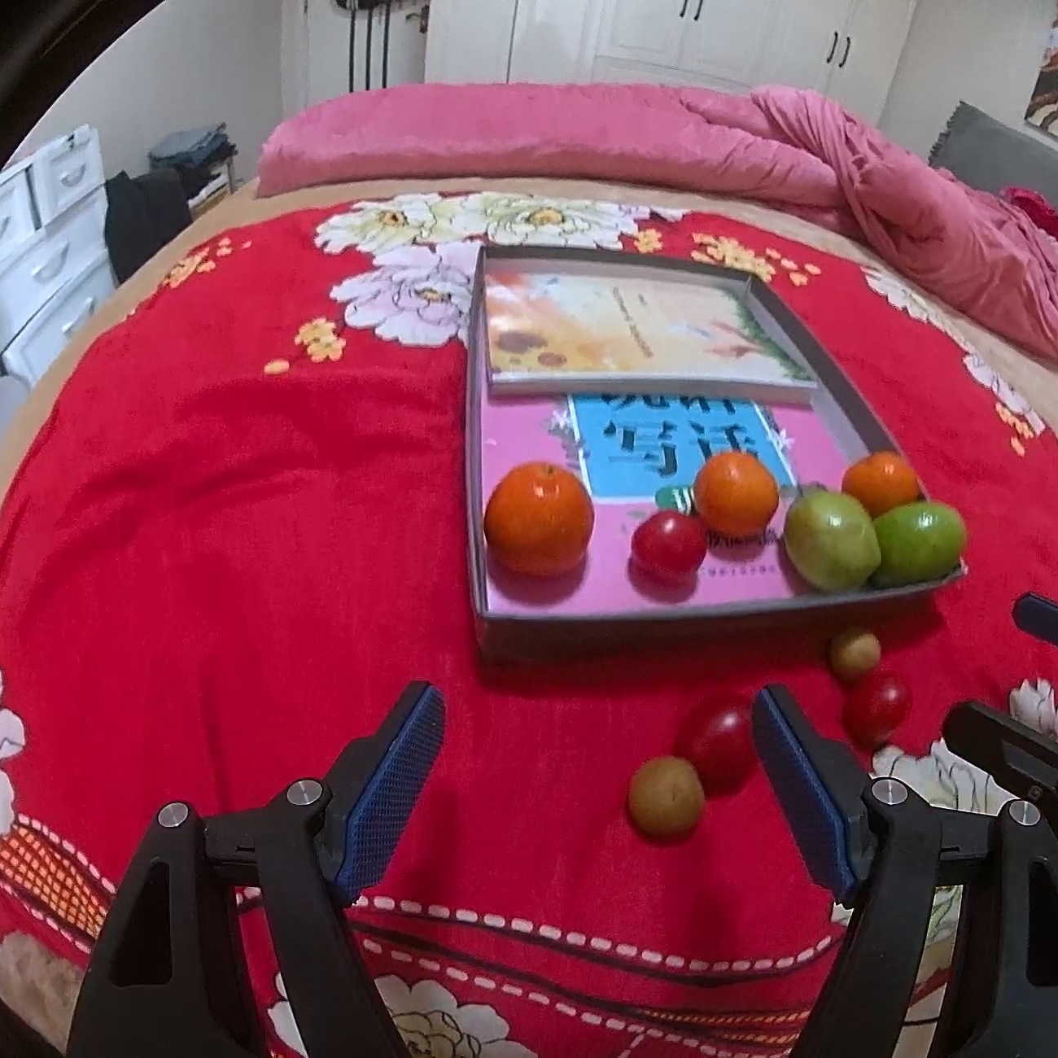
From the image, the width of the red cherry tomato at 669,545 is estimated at twenty-nine millimetres.
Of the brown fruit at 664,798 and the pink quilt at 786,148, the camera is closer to the brown fruit.
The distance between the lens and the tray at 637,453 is two hundred forty-three millimetres.
